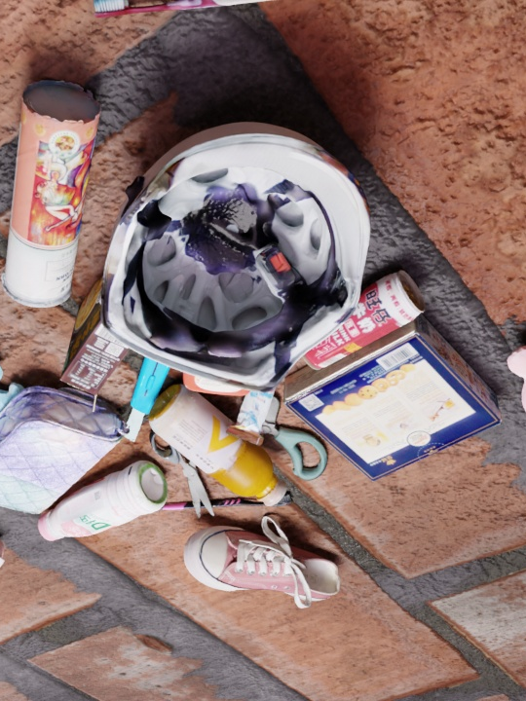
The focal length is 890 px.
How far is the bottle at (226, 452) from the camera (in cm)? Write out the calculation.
Edges: (156, 399), (283, 498)
True span parallel to the image plane ≈ 19.2 cm
Span in the image = √((283 − 156)² + (498 − 399)²) = 161 px
Distance from the camera = focal length × true span ÷ span in the image = 890 × 19.2 ÷ 161 = 106.1 cm
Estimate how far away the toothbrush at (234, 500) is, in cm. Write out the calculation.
Edges: (164, 509), (292, 497)
True span parallel to the image plane ≈ 17.4 cm
Span in the image = √((292 − 164)² + (509 − 497)²) = 129 px
Distance from the camera = focal length × true span ÷ span in the image = 890 × 17.4 ÷ 129 = 120.0 cm
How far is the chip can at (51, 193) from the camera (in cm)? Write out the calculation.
Edges: (63, 81), (38, 307)
True span parallel to the image plane ≈ 21.5 cm
Span in the image = √((63 − 38)² + (307 − 81)²) = 227 px
Distance from the camera = focal length × true span ÷ span in the image = 890 × 21.5 ÷ 227 = 84.3 cm
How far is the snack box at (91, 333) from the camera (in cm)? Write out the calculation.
Edges: (101, 280), (74, 388)
True span parallel to the image plane ≈ 11.5 cm
Span in the image = √((101 − 74)² + (388 − 280)²) = 111 px
Distance from the camera = focal length × true span ÷ span in the image = 890 × 11.5 ÷ 111 = 92.2 cm
